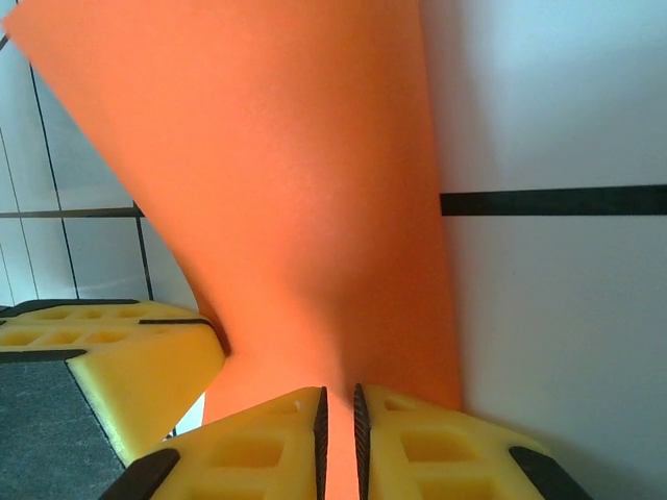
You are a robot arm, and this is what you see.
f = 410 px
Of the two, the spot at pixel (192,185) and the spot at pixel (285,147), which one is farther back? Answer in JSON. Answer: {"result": "spot at pixel (192,185)"}
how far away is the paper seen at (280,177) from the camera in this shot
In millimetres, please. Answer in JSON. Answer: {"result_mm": 89}
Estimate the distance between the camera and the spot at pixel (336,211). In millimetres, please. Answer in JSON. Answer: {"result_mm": 82}
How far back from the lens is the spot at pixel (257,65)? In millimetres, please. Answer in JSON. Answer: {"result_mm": 83}
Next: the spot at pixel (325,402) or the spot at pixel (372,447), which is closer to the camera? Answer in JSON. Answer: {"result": "spot at pixel (372,447)"}
